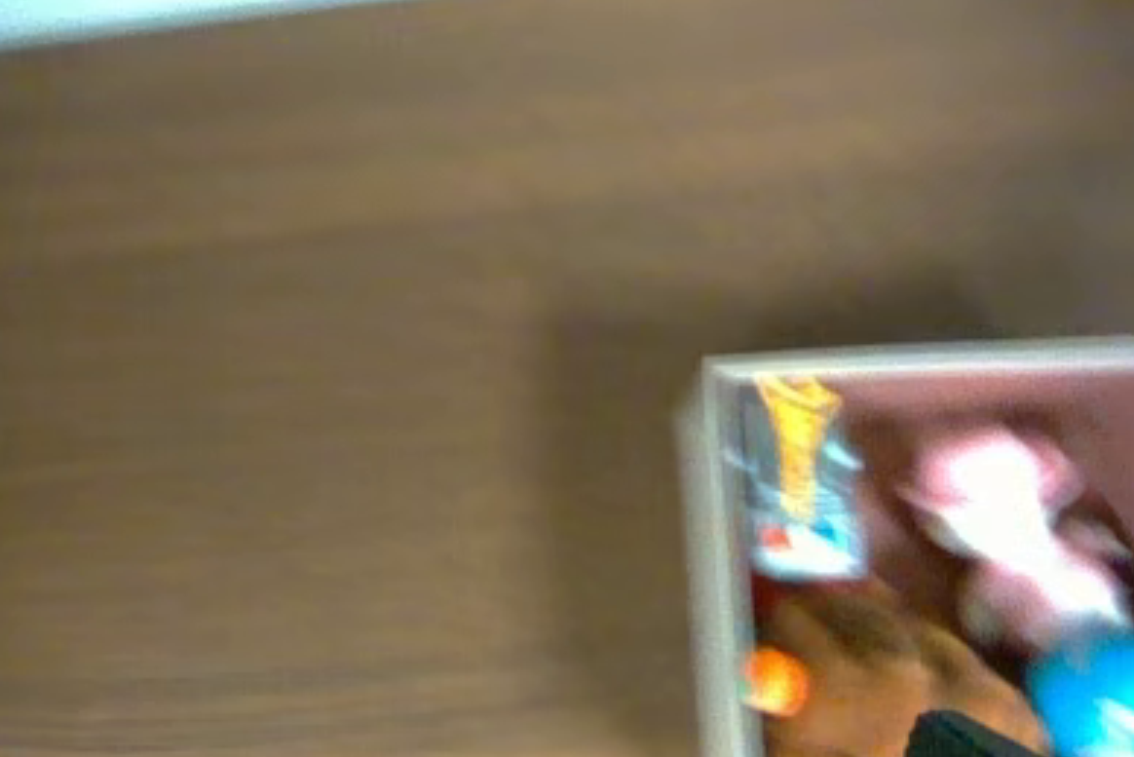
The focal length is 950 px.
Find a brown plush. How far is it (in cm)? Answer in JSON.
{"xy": [892, 667], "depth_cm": 35.9}
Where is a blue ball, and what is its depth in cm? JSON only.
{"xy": [1126, 702], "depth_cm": 34.4}
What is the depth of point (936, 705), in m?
0.36
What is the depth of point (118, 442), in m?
0.49
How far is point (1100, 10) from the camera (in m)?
0.50
